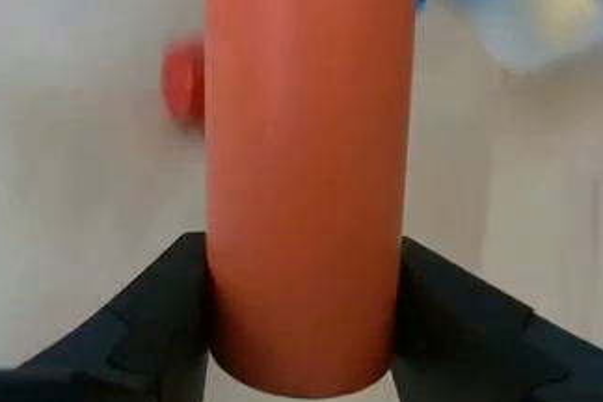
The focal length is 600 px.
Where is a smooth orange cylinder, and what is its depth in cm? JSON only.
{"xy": [309, 162], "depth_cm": 7.6}
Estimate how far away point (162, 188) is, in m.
0.224
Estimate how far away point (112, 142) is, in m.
0.224
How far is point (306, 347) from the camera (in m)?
0.081
